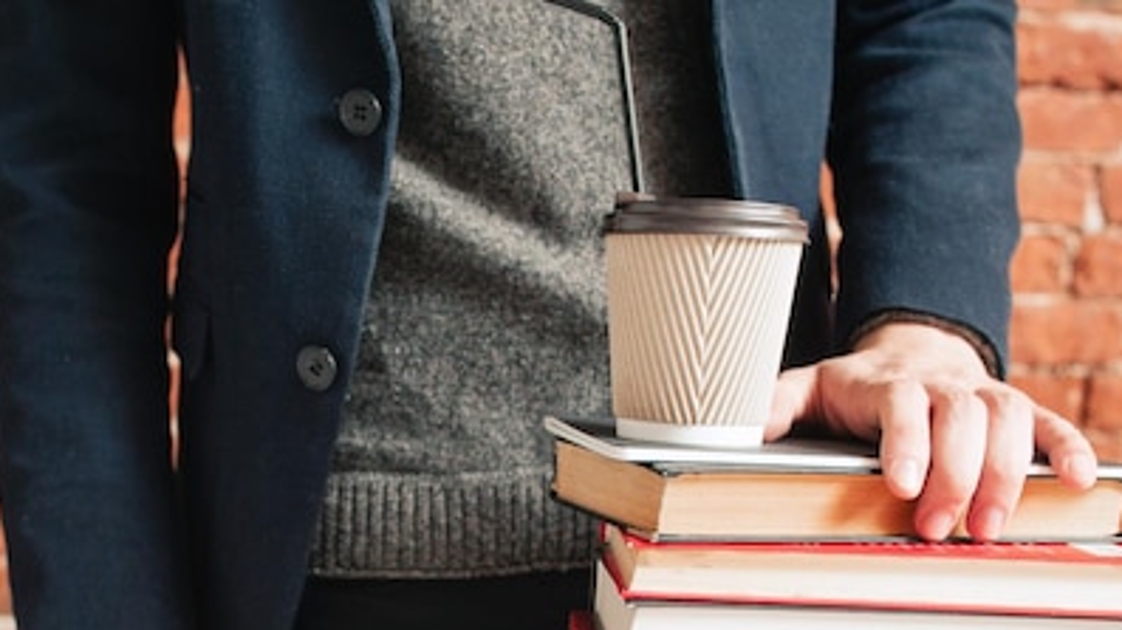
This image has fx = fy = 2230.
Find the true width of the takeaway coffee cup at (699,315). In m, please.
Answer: 0.087
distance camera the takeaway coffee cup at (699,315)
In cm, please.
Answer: 78.6
